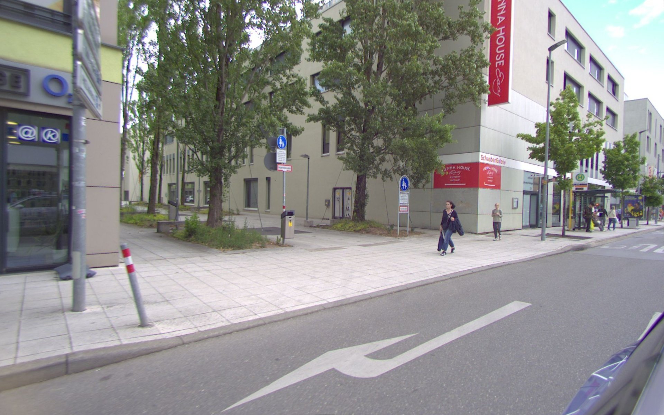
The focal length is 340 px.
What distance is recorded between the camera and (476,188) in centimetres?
1671

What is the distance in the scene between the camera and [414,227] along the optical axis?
18507 mm

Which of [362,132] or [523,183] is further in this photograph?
[523,183]

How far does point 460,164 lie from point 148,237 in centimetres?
1428

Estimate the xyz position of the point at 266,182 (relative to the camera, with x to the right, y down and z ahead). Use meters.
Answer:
(-5.55, -1.89, 31.35)

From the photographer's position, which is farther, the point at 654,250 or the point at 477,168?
the point at 477,168

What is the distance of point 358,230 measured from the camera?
639 inches

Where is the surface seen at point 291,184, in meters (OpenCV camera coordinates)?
(-3.01, -1.52, 28.35)

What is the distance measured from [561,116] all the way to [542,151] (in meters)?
1.73

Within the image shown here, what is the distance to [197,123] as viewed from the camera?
37.0ft

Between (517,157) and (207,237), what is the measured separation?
17013mm

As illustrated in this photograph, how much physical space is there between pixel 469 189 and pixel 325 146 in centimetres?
1182

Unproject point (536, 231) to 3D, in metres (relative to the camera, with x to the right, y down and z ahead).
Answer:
(10.82, 1.39, 17.80)

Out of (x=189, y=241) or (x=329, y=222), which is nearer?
(x=189, y=241)

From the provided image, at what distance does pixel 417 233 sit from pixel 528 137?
27.5ft

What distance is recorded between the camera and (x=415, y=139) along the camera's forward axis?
13774mm

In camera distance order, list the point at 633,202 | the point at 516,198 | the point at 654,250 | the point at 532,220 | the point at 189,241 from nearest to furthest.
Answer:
the point at 189,241
the point at 654,250
the point at 516,198
the point at 532,220
the point at 633,202

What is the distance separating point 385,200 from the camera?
20.9 meters

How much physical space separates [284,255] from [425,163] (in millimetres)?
7874

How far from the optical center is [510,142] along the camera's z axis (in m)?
18.6

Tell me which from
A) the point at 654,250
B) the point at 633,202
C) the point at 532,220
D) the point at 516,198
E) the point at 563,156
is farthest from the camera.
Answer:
the point at 633,202

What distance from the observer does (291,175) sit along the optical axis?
28.4 meters

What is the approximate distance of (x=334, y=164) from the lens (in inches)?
959
